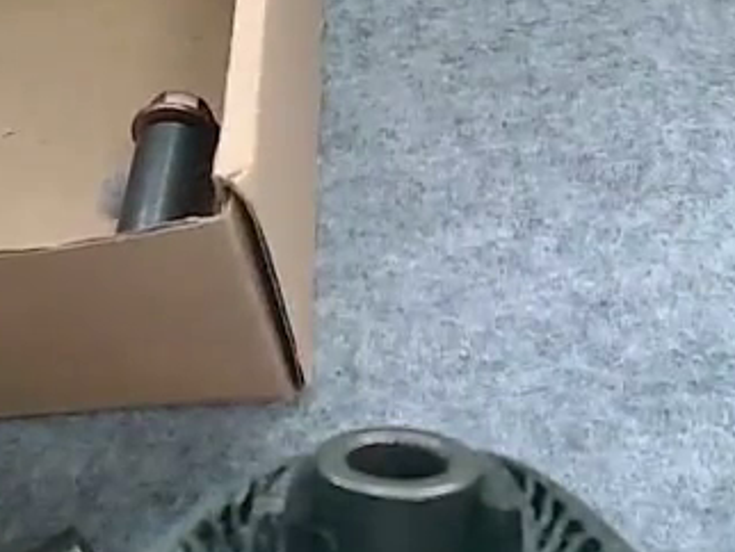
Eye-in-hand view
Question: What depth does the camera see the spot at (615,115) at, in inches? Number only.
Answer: 10.0

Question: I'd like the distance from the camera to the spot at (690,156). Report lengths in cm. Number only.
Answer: 24.3

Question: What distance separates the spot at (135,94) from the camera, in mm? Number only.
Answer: 274

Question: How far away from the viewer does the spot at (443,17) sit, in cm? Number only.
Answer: 28.2

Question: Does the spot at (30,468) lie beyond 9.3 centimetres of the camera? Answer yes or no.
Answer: yes

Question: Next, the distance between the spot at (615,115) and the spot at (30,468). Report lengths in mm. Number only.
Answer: 155

